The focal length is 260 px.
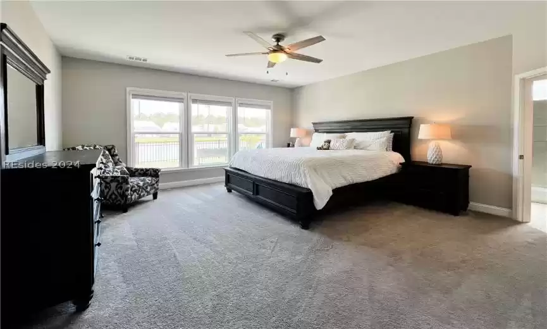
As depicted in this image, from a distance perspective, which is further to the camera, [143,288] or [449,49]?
[449,49]

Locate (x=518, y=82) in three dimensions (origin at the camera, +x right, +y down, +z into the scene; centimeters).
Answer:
(313, -105, 331)

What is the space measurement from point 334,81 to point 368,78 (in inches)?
37.5

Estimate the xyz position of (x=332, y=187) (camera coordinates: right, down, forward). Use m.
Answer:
(0.79, 0.31, 3.49)

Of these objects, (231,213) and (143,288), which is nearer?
(143,288)

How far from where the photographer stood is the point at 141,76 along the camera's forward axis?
5.14 metres

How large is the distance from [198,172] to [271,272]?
4.26m

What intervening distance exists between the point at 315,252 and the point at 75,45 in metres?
4.54

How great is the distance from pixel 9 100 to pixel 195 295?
1.86 m

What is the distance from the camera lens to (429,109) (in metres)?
4.45

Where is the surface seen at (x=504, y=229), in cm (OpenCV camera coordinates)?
(280, 79, 313)

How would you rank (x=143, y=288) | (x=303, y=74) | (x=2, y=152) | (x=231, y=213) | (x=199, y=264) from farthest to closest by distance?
1. (x=303, y=74)
2. (x=231, y=213)
3. (x=199, y=264)
4. (x=143, y=288)
5. (x=2, y=152)

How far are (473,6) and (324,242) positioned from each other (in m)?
2.99

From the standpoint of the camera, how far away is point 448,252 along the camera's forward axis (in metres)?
2.55

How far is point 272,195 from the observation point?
12.3ft

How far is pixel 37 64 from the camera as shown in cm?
232

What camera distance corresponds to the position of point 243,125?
6703 mm

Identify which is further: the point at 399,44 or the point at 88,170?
the point at 399,44

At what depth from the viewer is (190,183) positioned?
5848 mm

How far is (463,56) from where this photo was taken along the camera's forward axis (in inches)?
157

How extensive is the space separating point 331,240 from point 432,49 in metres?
3.53

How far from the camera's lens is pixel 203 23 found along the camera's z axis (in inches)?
124

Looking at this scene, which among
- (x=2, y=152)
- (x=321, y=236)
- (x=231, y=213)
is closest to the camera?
(x=2, y=152)
